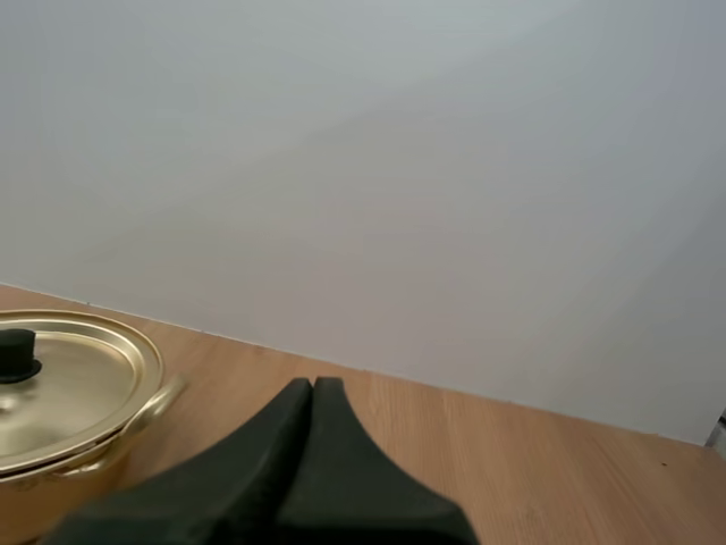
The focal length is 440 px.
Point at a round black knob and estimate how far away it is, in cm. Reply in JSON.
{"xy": [18, 366], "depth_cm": 25.9}
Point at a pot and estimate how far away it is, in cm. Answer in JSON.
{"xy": [82, 391], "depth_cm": 26.9}
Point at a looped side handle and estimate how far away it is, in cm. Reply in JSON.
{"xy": [162, 400], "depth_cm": 24.8}
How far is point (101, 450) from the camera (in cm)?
23.9
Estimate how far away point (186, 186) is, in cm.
45.5
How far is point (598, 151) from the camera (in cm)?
42.0
